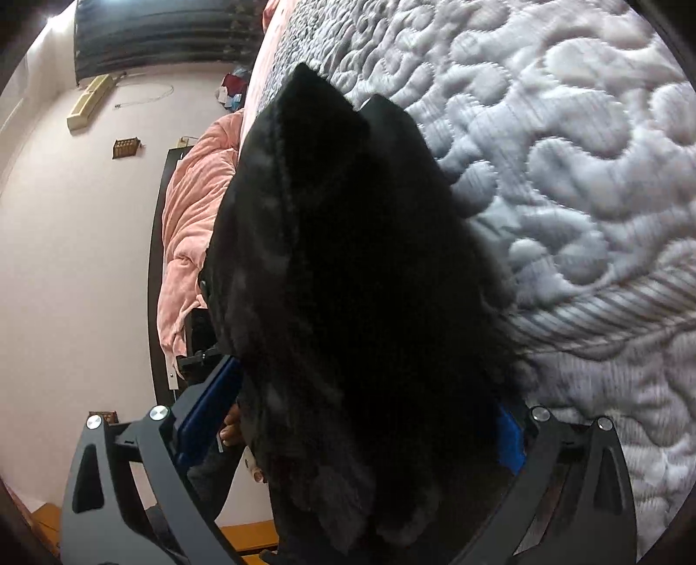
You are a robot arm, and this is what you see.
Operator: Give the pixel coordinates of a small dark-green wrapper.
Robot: Not visible.
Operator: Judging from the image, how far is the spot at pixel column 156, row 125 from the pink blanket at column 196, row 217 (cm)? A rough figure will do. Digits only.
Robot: 178
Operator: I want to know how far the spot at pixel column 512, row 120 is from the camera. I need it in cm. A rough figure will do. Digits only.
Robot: 9
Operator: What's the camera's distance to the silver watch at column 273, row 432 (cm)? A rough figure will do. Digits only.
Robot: Not in view.
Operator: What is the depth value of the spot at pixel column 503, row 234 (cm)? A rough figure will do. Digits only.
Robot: 11
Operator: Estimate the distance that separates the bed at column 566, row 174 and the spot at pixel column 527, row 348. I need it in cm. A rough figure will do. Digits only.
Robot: 8
